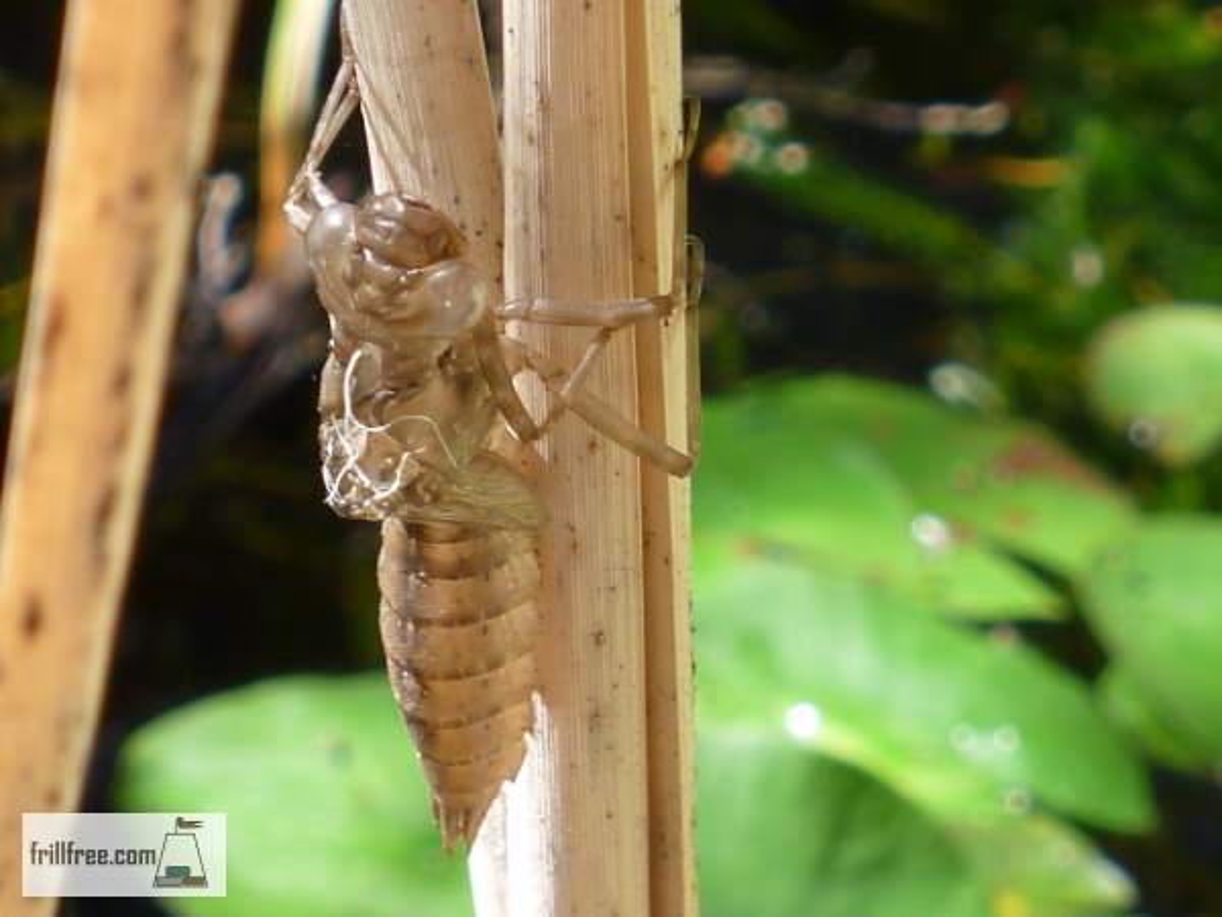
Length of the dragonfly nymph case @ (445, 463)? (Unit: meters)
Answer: 0.052 metres
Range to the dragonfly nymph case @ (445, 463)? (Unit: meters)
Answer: 0.153 metres
